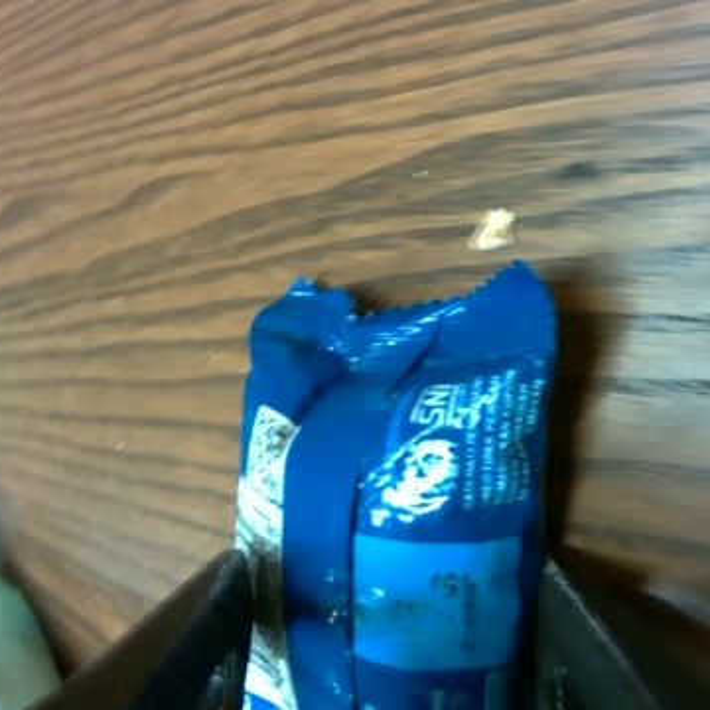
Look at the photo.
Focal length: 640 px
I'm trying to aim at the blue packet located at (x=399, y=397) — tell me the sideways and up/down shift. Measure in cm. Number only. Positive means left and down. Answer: (-0.1, -3.1)
